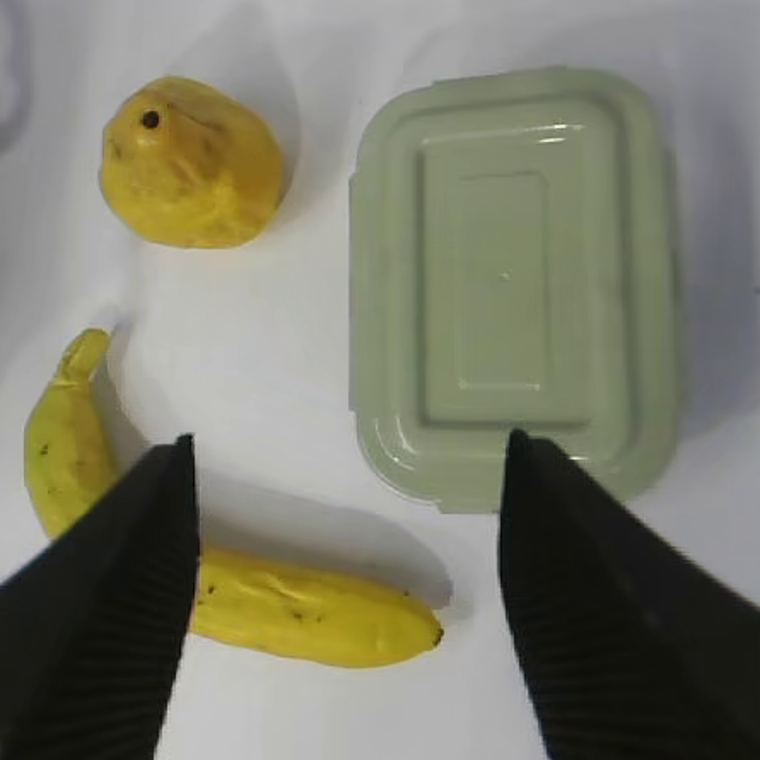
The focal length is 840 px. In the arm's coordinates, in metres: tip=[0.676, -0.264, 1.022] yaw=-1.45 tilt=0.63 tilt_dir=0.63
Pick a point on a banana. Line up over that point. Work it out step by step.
Banana: at (263, 605)
Spot straight below the gripper: (523, 444)
Error right in the picture ≈ -0.095 m
Error up in the picture ≈ -0.059 m
Picture right, in the arm's axes = (cos(yaw), sin(yaw)) = (cos(-1.45), sin(-1.45)) = (0.121, -0.993)
Picture up, in the arm's axes = (-sin(yaw), cos(yaw)) = (0.993, 0.121)
Move = error right × picture right + error up × picture up = -0.095 × (0.121, -0.993) + (-0.059) × (0.993, 0.121) = (-0.070, 0.087) m
Goal = tip + move = (0.676, -0.264) + (-0.070, 0.087) = (0.606, -0.177) m
Length of the move = √((-0.070)² + 0.087²) = 0.112 m
Lined up to begin with (within 0.02 m)? 0.112 ≥ 0.02, so no
